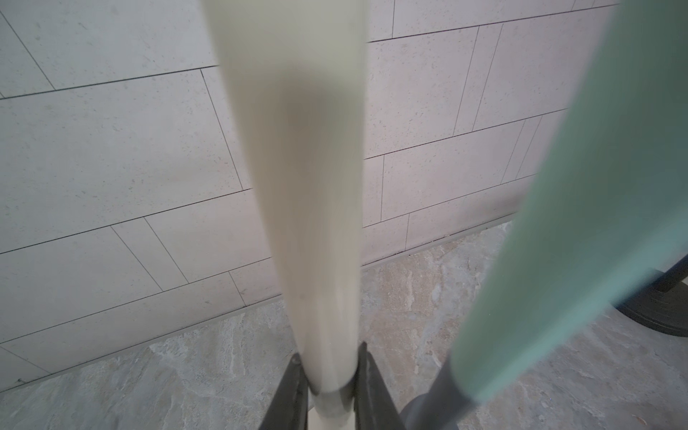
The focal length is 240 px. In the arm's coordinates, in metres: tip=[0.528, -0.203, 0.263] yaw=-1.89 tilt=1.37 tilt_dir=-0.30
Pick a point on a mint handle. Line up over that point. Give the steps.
Mint handle: at (595, 186)
Going straight down, the gripper lands: below the picture
Gap right in the picture ≈ 0.045 m
Gap up in the picture ≈ -0.012 m (as if seen from straight overhead; perspective puts the point's pixel above the landing spot)
Picture right, in the arm's axes = (cos(yaw), sin(yaw)) = (cos(-1.89), sin(-1.89)) = (-0.314, -0.949)
Picture up, in the arm's axes = (-sin(yaw), cos(yaw)) = (0.949, -0.314)
Move = gap right × picture right + gap up × picture up = 0.045 × (-0.314, -0.949) + (-0.012) × (0.949, -0.314) = (-0.026, -0.039) m
New position = tip + move = (0.528, -0.203) + (-0.026, -0.039) = (0.502, -0.242) m
Distance to move = √((-0.026)² + (-0.039)²) = 0.047 m
Lined up before the move (within 0.02 m)? 0.047 ≥ 0.02, so no
